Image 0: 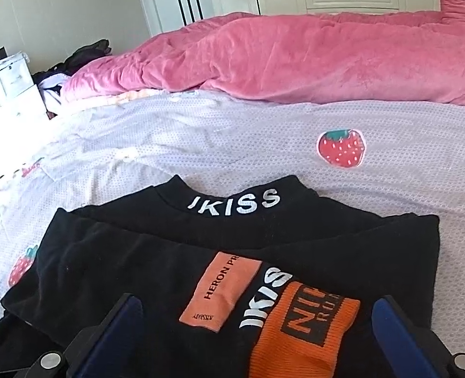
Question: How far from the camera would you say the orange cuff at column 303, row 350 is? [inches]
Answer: 6.3 in

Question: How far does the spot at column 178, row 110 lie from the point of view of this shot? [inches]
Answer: 21.5 in

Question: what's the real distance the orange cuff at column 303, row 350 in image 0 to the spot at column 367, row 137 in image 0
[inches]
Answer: 11.1 in

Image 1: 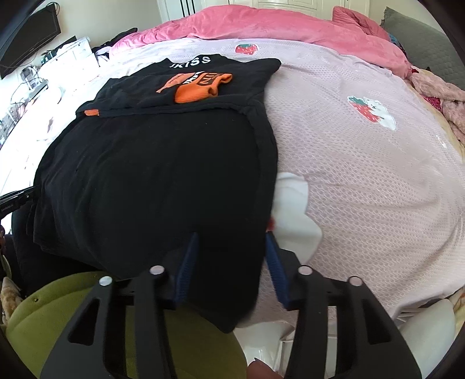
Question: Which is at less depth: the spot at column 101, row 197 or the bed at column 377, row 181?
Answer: the bed at column 377, row 181

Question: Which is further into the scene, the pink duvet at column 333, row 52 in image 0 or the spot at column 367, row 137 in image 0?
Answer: the pink duvet at column 333, row 52 in image 0

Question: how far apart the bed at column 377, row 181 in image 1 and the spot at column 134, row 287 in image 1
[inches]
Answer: 7.8 in

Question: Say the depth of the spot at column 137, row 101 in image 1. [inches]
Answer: 8.6 in

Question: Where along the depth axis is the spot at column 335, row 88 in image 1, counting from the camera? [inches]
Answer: 9.2 in

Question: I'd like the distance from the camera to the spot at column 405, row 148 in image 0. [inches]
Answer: 12.5 in

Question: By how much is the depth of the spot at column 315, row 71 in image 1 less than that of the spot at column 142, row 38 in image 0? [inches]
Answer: 109.9 in

